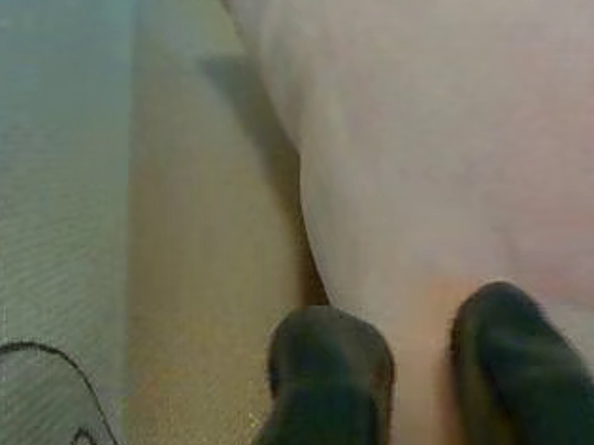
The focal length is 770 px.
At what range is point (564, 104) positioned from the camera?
0.116m

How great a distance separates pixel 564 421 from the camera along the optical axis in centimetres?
6.7

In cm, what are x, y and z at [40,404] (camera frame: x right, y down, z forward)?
(-4.2, 3.0, 12.8)

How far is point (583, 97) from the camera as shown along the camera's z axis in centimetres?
11.5

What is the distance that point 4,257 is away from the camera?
0.133m

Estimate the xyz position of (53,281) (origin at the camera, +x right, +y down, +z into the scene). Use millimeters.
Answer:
(-43, 11, 141)

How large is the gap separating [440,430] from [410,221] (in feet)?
0.108

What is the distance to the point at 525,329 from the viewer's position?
0.273 feet

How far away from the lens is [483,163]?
11.8 cm

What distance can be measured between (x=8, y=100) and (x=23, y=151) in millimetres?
11

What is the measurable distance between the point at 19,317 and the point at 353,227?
0.058m

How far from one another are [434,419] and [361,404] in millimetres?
32

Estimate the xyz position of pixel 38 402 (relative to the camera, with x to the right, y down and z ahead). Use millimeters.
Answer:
(-42, 29, 128)

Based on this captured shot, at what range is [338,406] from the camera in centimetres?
7.5

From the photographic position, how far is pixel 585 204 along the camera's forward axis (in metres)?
0.107

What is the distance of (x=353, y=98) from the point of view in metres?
0.141
